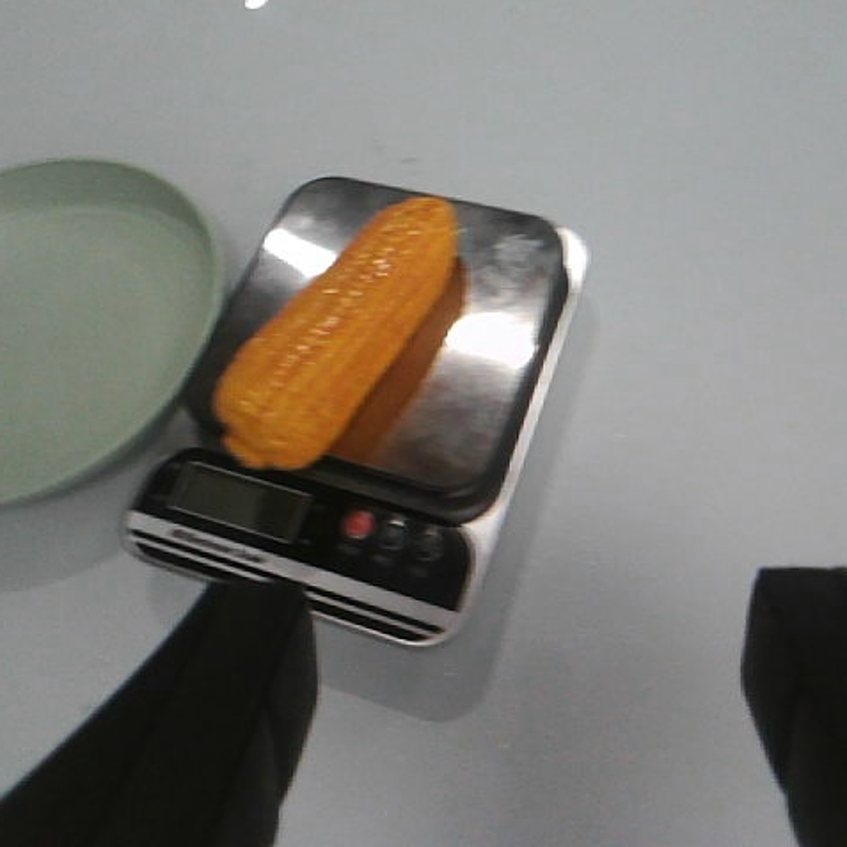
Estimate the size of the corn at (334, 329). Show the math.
Actual span ≈ 13.0 cm
Edges: (240, 461), (430, 197)
Apparent span = √((430 - 240)² + (461 - 197)²) = 325 px
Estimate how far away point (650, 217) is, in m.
0.437
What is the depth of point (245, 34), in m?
0.542
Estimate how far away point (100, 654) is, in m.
0.351
